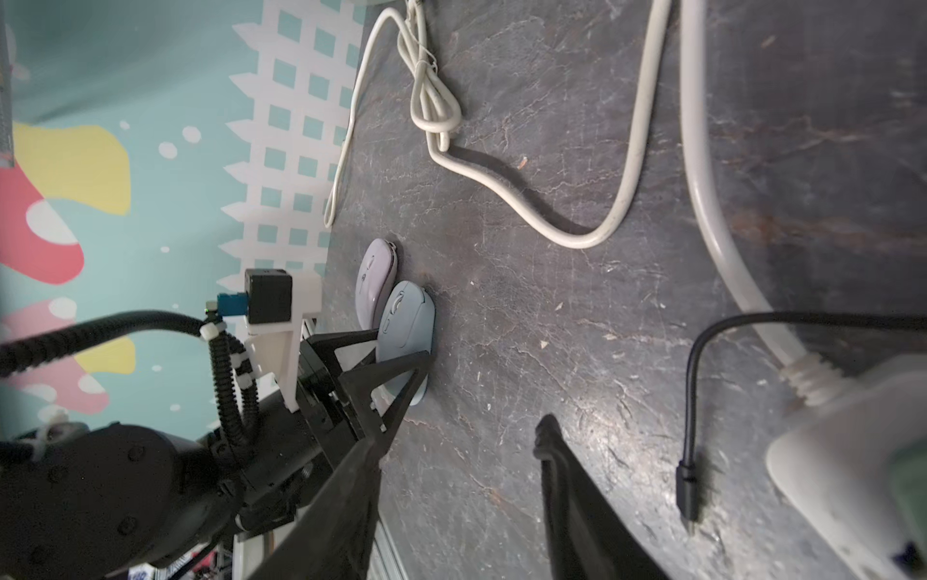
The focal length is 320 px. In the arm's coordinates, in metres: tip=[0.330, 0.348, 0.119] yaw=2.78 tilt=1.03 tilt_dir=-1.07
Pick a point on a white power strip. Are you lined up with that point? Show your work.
White power strip: at (828, 460)
Where the gripper would land, going straight down: (628, 410)
Gap right in the image ~ 0.067 m
Gap up in the image ~ 0.004 m
Image right, in the arm's axes = (cos(yaw), sin(yaw)) = (cos(2.78), sin(2.78)) = (-0.935, 0.354)
Image up, in the arm's axes = (-sin(yaw), cos(yaw)) = (-0.354, -0.935)
Move = gap right * image right + gap up * image up = 0.067 * (-0.935, 0.354) + 0.004 * (-0.354, -0.935) = (-0.064, 0.020) m
Goal = tip + move = (0.330, 0.348) + (-0.064, 0.020) = (0.266, 0.368) m
Distance to move = sqrt((-0.064)**2 + 0.020**2) = 0.067 m
Lined up (within 0.02 m)? 0.067 >= 0.02, so no
